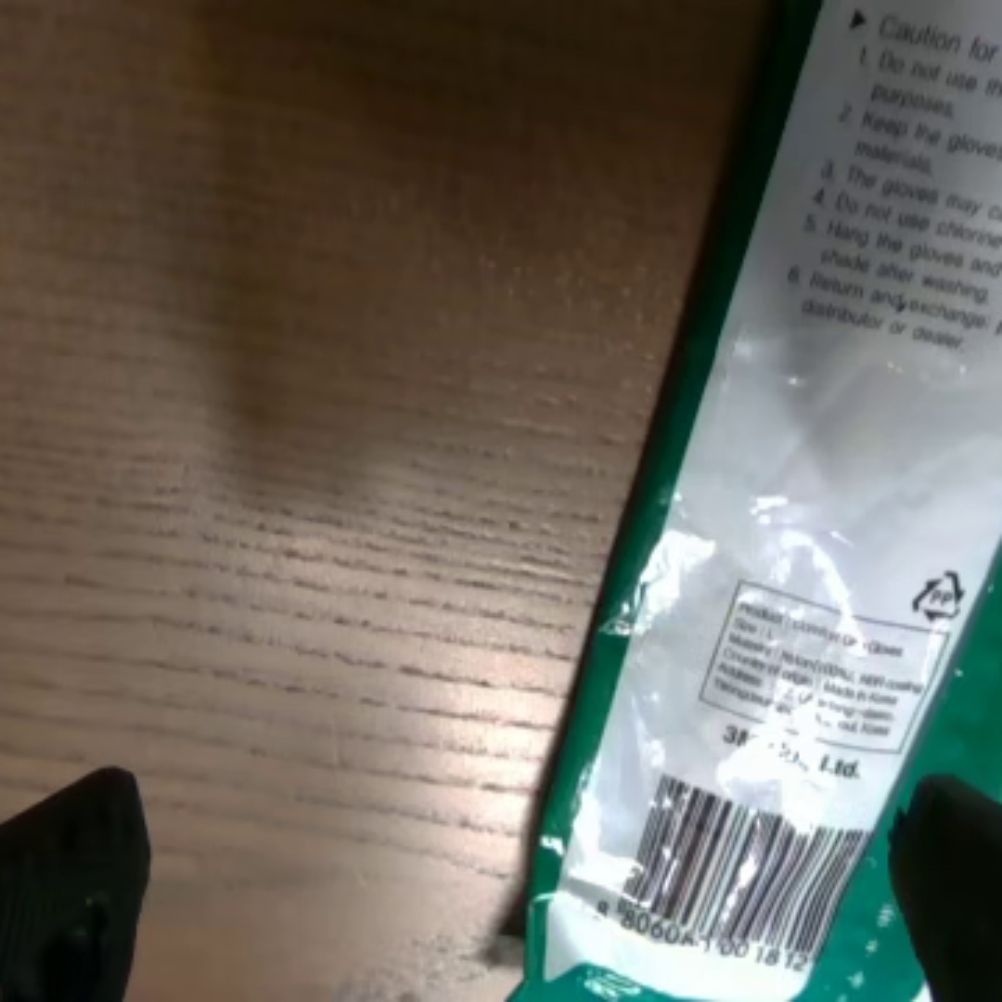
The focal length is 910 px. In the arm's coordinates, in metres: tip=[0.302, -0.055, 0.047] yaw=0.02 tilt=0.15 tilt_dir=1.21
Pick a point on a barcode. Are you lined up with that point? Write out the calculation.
Barcode: at (741, 878)
Spot straight below the gripper: (491, 608)
Gap right in the picture ≈ 0.042 m
Gap up in the picture ≈ -0.045 m
Picture right, in the arm's axes = (cos(yaw), sin(yaw)) = (cos(0.02), sin(0.02)) = (1.000, 0.020)
Picture up, in the arm's axes = (-sin(yaw), cos(yaw)) = (-0.020, 1.000)
Move = gap right × picture right + gap up × picture up = 0.042 × (1.000, 0.020) + (-0.045) × (-0.020, 1.000) = (0.043, -0.044) m
Target = tip + move = (0.302, -0.055) + (0.043, -0.044) = (0.345, -0.099) m
Length of the move = √(0.043² + (-0.044)²) = 0.062 m
Lined up (within 0.02 m)? 0.062 ≥ 0.02, so no
